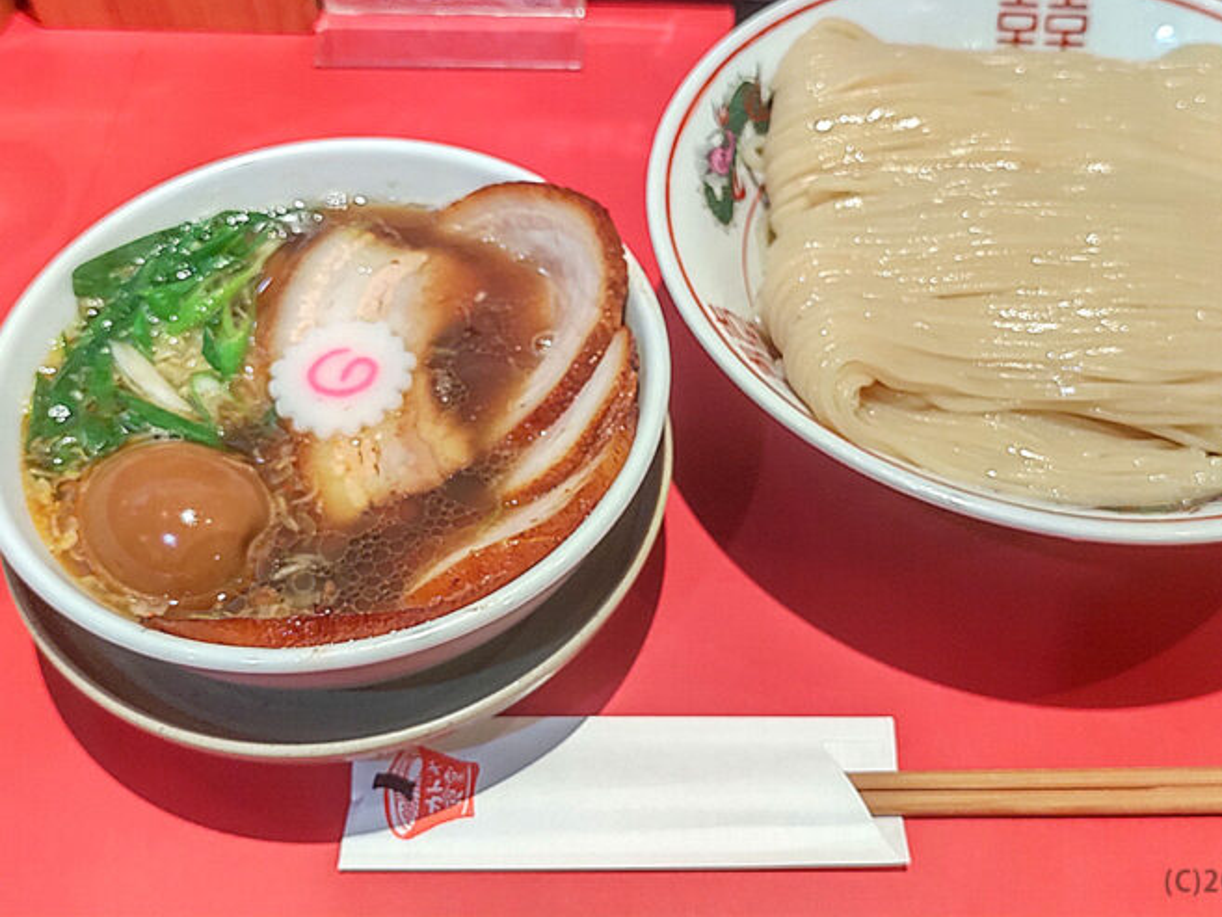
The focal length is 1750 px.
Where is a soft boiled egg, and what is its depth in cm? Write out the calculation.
Location: (172, 519)
Edges: (77, 512), (265, 527)
Apparent span = sqrt((265 - 77)^2 + (527 - 512)^2) = 189 px
Real span ≈ 3.9 cm
Depth = focal length * real span / apparent span = 1750 * 3.9 / 189 = 36.1 cm
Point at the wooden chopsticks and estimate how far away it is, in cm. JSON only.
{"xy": [1113, 791], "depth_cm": 39.1}
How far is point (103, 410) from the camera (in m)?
0.384
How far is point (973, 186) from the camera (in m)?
0.451
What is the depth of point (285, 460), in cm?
38.2
